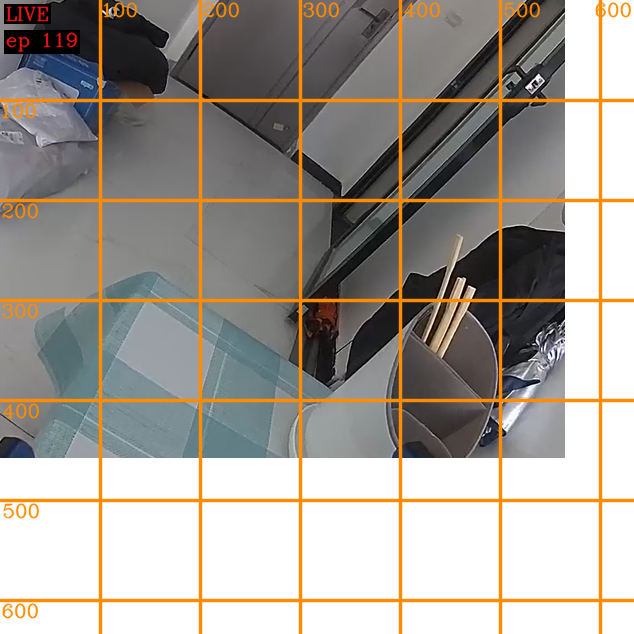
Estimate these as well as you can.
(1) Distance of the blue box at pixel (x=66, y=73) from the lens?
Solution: 40.6 inches.
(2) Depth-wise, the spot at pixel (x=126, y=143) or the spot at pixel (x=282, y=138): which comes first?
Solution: That's the spot at pixel (x=126, y=143).
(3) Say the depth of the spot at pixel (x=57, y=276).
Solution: It's about 31.3 inches away.
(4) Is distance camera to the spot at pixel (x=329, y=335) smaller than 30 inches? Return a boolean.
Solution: false
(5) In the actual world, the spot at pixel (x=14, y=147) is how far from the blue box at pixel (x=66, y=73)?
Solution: It's about 12.9 inches.
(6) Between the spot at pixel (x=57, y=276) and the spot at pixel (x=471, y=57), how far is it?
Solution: ~91.9 inches
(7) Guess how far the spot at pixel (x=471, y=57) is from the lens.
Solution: 83.3 inches or so.
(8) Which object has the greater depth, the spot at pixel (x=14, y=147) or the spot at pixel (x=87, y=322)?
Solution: Looks like the spot at pixel (x=14, y=147).
